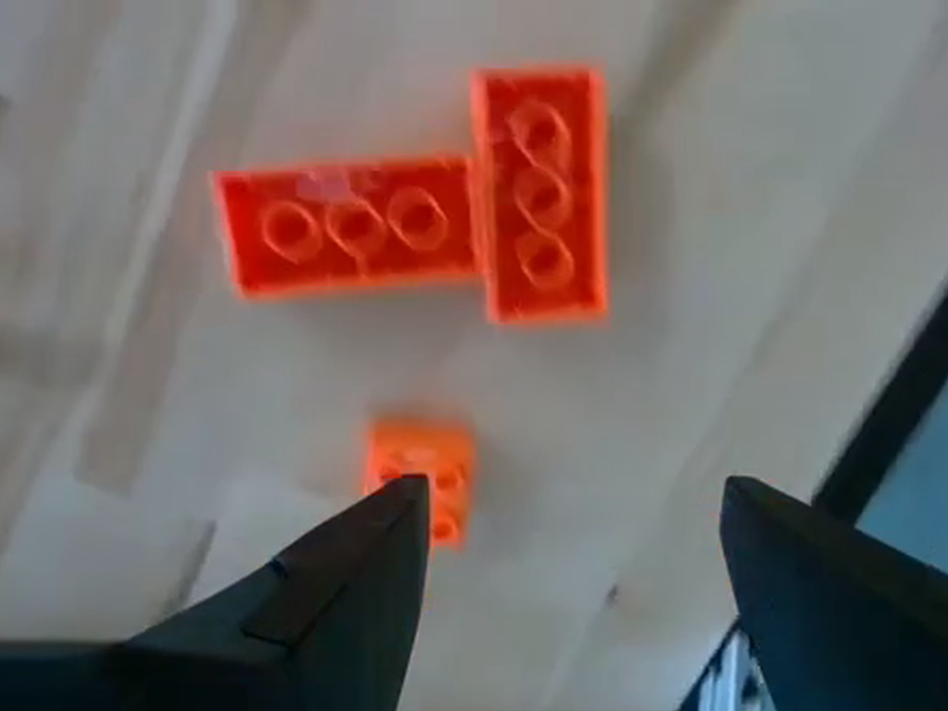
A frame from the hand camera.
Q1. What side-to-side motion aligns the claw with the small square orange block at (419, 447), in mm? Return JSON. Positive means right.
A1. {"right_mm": -44}

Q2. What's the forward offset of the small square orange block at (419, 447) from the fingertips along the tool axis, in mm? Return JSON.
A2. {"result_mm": 101}

